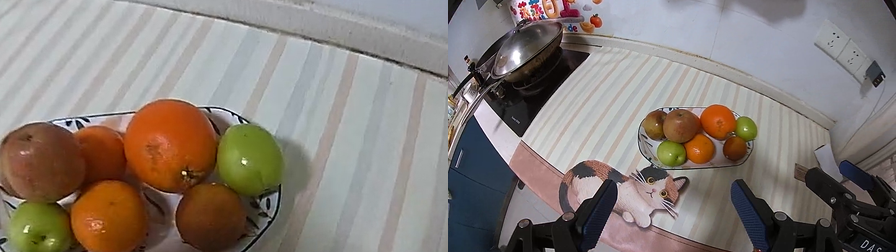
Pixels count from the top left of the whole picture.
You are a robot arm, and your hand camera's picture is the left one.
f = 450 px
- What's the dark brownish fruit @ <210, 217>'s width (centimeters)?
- I'd say 5.4 centimeters.
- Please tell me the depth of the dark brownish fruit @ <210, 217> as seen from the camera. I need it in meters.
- Its depth is about 0.333 meters.
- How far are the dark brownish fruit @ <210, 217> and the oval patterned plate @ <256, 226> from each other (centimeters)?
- 4.9 centimeters or so.
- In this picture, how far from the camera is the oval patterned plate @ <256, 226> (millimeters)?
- Approximately 356 millimeters.
